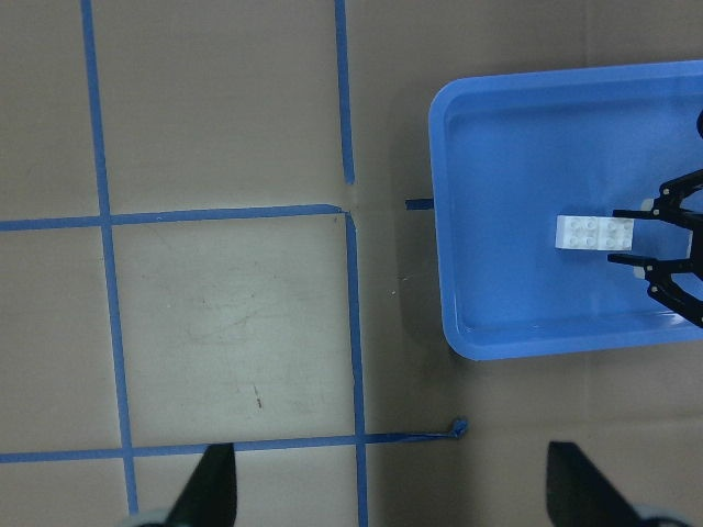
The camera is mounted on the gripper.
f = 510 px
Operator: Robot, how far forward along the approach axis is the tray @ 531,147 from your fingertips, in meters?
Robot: That'd be 0.359 meters.
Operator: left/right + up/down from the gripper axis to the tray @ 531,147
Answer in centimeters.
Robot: Go 16.3 centimeters right and 13.7 centimeters up.
